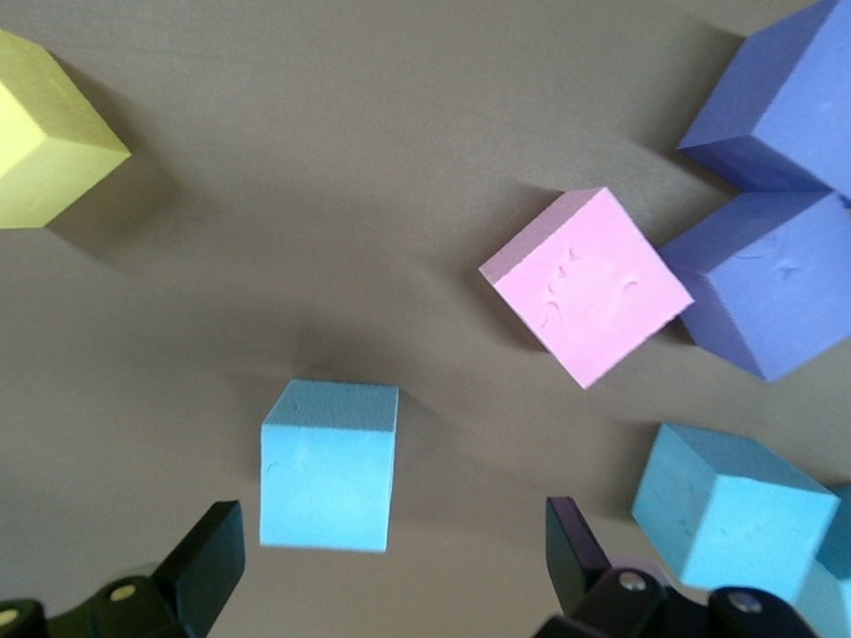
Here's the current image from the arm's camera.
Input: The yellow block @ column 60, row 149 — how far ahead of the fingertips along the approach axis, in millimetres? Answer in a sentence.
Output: Along the gripper's pointing direction, the yellow block @ column 60, row 149 lies ahead of the fingertips by 65 mm.
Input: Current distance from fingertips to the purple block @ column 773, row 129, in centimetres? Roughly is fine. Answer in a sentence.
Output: The purple block @ column 773, row 129 sits 20 cm from the gripper's fingertips.
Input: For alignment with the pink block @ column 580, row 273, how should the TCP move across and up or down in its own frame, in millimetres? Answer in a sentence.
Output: To center the pink block @ column 580, row 273 on the tool axis, the gripper moves 73 mm right and 73 mm up.
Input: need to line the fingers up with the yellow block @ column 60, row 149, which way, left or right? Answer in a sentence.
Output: Relative to my fingers, the yellow block @ column 60, row 149 is on my left.
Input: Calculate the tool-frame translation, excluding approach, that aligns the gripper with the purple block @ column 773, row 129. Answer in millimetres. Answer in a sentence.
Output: To center the purple block @ column 773, row 129 on the tool axis, the gripper moves 148 mm right and 131 mm up.
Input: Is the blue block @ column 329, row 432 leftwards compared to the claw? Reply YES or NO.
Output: YES.
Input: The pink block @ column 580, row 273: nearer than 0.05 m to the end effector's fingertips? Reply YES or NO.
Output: NO.
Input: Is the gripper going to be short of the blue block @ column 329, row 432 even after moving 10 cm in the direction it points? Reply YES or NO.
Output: NO.
